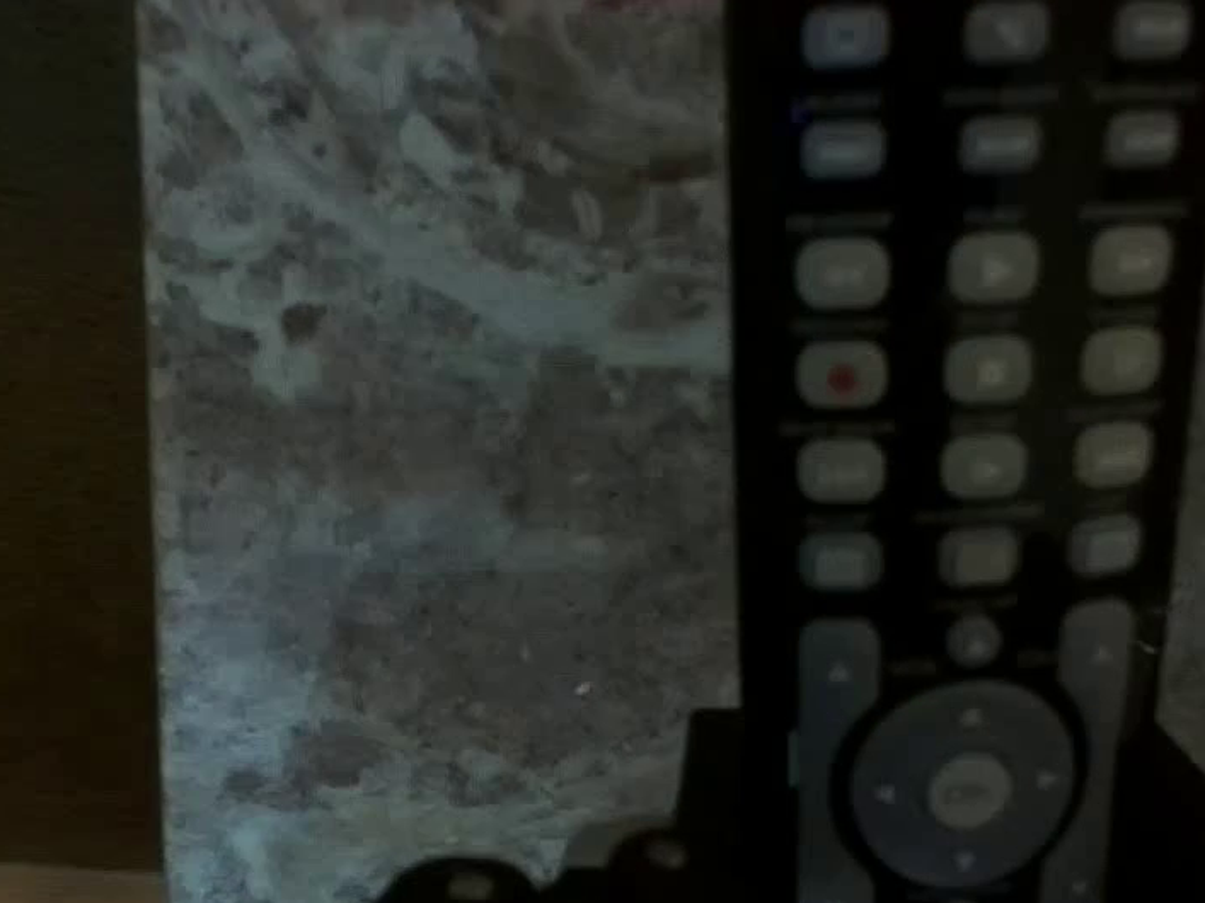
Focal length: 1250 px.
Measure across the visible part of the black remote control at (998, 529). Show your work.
Real size ~ 4.6 cm
Endpoints: (740, 529), (1173, 529)
Size in pixels = 1173 - 740 = 433 px
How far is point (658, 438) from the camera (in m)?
0.188
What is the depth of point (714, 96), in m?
0.168
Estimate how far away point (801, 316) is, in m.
0.120
